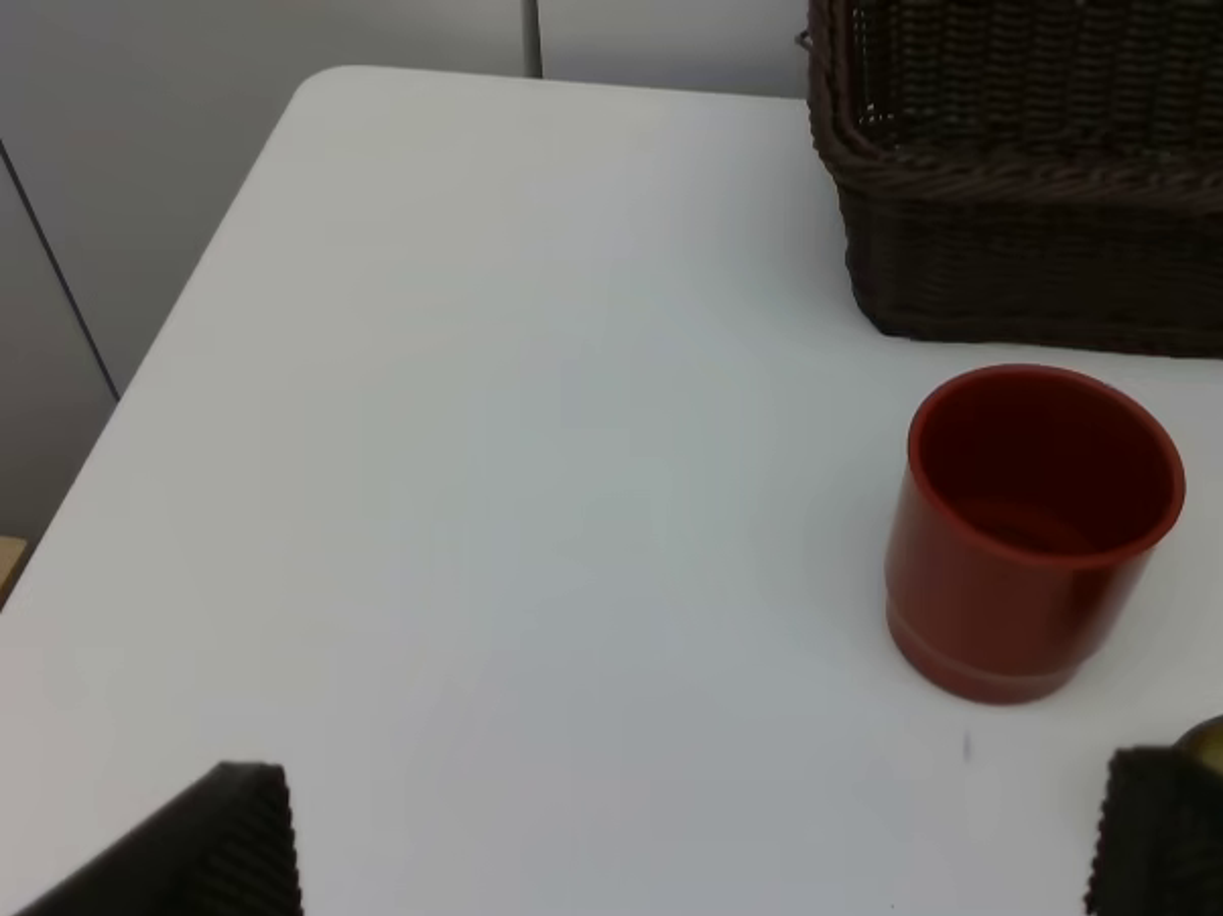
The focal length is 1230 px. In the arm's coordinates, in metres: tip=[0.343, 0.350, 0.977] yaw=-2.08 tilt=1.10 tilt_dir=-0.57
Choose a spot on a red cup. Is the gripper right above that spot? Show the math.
Red cup: pixel (1041, 498)
Going straight down, the gripper lands: below the image
Offset right in the image ≈ 0.155 m
Offset up in the image ≈ 0.215 m
Image right, in the arm's axes = (cos(yaw), sin(yaw)) = (cos(-2.08), sin(-2.08)) = (-0.487, -0.873)
Image up, in the arm's axes = (-sin(yaw), cos(yaw)) = (0.873, -0.487)
Move = offset right × image right + offset up × image up = 0.155 × (-0.487, -0.873) + 0.215 × (0.873, -0.487) = (0.112, -0.240) m
Target = tip + move = (0.343, 0.350) + (0.112, -0.240) = (0.455, 0.110) m
Length of the move = √(0.112² + (-0.240)²) = 0.265 m
Lined up (within 0.02 m)? 0.265 ≥ 0.02, so no
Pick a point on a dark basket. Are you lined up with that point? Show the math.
Dark basket: pixel (1063, 171)
Going straight down, the gripper lands: below the image
Offset right in the image ≈ 0.158 m
Offset up in the image ≈ 0.307 m
Image right, in the arm's axes = (cos(yaw), sin(yaw)) = (cos(-2.08), sin(-2.08)) = (-0.487, -0.873)
Image up, in the arm's axes = (-sin(yaw), cos(yaw)) = (0.873, -0.487)
Move = offset right × image right + offset up × image up = 0.158 × (-0.487, -0.873) + 0.307 × (0.873, -0.487) = (0.191, -0.287) m
Target = tip + move = (0.343, 0.350) + (0.191, -0.287) = (0.534, 0.063) m
Length of the move = √(0.191² + (-0.287)²) = 0.345 m
Lined up (within 0.02 m)? 0.345 ≥ 0.02, so no
